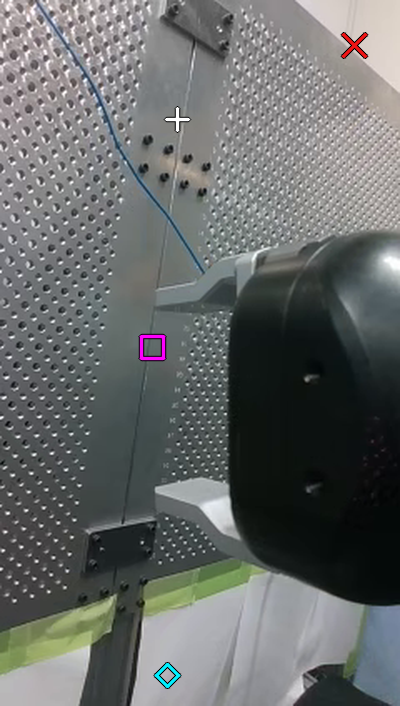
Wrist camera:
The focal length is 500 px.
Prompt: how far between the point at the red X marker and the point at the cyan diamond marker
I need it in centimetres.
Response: 198.7 centimetres

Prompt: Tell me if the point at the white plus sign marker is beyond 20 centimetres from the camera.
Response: yes

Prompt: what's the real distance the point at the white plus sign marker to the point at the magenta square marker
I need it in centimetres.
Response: 26.3 centimetres

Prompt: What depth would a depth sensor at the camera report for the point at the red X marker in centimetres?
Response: 178.9 centimetres

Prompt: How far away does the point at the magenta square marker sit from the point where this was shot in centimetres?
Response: 60.8 centimetres

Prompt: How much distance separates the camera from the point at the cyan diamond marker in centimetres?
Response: 72.0 centimetres

